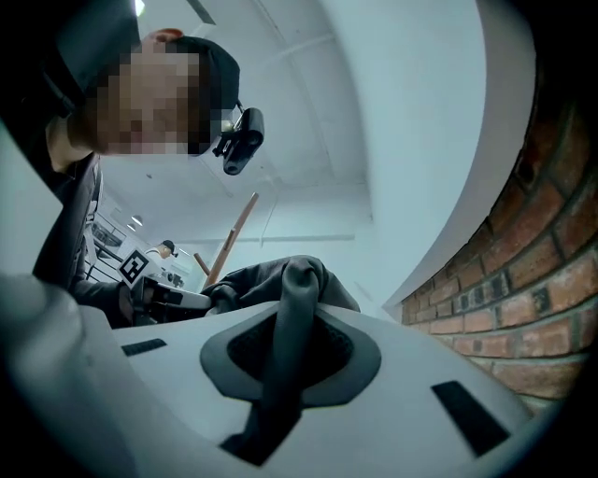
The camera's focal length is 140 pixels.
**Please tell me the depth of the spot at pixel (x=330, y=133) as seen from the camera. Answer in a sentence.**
The depth of the spot at pixel (x=330, y=133) is 1602 millimeters.

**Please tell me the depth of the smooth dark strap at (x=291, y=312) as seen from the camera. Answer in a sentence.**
The depth of the smooth dark strap at (x=291, y=312) is 85 millimeters.

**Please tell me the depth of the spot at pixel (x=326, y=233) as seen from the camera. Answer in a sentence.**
The depth of the spot at pixel (x=326, y=233) is 1667 millimeters.

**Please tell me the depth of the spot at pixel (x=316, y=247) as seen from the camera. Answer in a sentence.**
The depth of the spot at pixel (x=316, y=247) is 1617 millimeters.

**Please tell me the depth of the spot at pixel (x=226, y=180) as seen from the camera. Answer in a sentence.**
The depth of the spot at pixel (x=226, y=180) is 2800 millimeters.

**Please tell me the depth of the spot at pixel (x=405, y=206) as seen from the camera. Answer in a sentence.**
The depth of the spot at pixel (x=405, y=206) is 487 millimeters.

